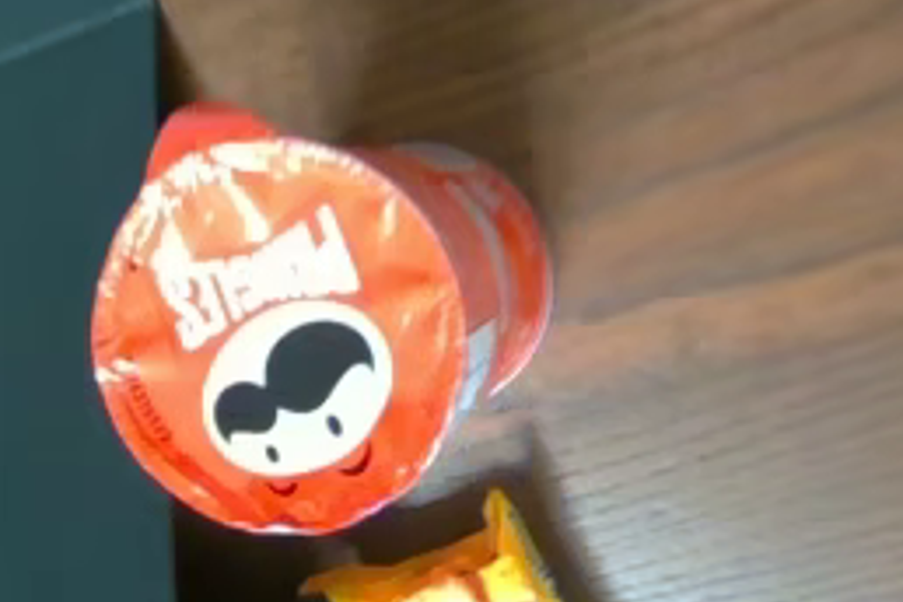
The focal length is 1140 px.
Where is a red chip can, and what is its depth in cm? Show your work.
Location: (320, 306)
Edges: (281, 528), (350, 153)
Span in the image = sqrt((350 - 281)**2 + (528 - 153)**2) = 381 px
Real span ~ 6.9 cm
Distance from the camera = focal length * real span / span in the image = 1140 * 6.9 / 381 = 20.6 cm
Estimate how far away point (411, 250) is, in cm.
19.4
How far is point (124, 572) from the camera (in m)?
0.24
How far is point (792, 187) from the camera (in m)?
0.26
